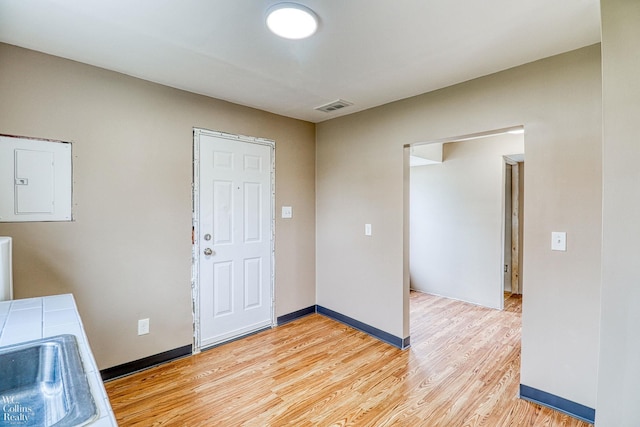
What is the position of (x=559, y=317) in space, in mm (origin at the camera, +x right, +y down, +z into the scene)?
(1566, 680, 1986)

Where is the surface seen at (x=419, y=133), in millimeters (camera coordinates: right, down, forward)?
(888, -714, 2711)

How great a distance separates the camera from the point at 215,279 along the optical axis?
2896 millimetres

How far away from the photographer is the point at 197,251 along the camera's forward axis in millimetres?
2758

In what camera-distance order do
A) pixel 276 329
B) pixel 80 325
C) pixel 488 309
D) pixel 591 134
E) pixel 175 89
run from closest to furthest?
1. pixel 80 325
2. pixel 591 134
3. pixel 175 89
4. pixel 276 329
5. pixel 488 309

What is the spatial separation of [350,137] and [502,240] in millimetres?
2394

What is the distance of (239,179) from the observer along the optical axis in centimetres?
304

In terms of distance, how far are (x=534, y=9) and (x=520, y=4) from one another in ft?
0.33

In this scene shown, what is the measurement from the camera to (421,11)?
5.08 feet

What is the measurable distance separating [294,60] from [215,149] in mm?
1208

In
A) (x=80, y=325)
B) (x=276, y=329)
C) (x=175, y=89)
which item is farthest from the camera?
(x=276, y=329)

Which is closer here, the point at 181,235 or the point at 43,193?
the point at 43,193

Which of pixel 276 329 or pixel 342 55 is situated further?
pixel 276 329

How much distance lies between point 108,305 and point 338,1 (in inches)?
99.9

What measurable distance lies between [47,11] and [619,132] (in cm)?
280

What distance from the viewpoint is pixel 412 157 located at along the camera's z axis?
414cm

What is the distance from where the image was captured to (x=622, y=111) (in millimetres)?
1277

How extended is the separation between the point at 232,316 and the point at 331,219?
149cm

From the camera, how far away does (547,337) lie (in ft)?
6.67

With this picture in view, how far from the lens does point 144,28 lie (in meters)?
1.72

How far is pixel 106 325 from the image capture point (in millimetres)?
2277

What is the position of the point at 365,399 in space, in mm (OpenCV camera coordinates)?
(319, 1303, 2129)

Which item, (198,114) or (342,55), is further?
(198,114)
